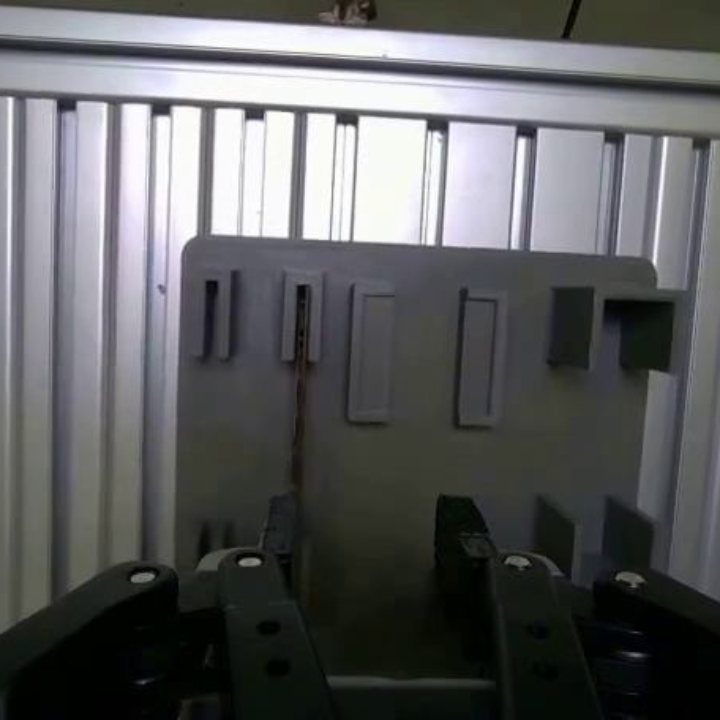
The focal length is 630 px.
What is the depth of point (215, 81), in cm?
26.3
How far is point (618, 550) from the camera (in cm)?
26.8
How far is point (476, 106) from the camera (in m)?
0.268
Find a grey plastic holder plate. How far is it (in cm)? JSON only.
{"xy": [471, 376], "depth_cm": 26.3}
